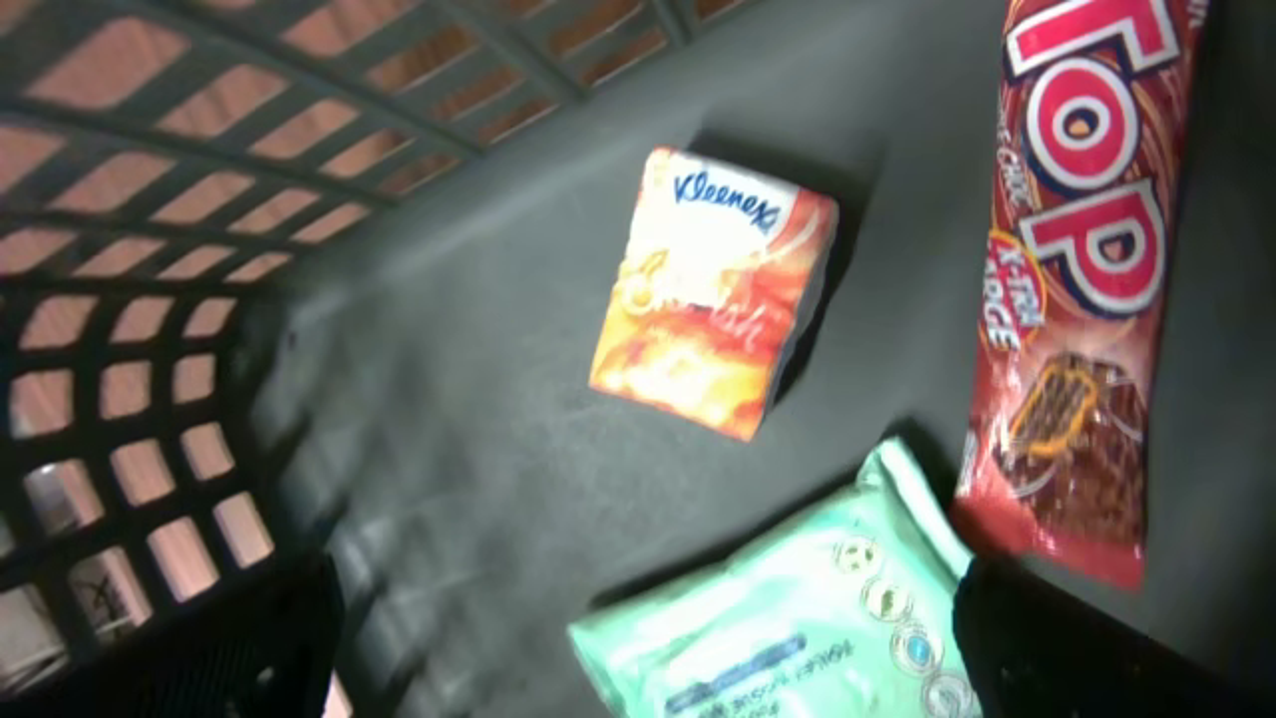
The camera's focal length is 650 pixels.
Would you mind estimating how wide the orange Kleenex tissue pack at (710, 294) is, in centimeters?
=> Around 5.4 centimeters
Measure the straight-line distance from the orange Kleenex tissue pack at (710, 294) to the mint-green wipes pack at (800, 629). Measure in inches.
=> Around 4.0 inches
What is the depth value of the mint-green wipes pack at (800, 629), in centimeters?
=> Around 18.7 centimeters
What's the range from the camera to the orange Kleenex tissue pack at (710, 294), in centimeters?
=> Around 17.4 centimeters
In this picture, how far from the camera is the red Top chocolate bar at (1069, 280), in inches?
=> Around 6.7 inches
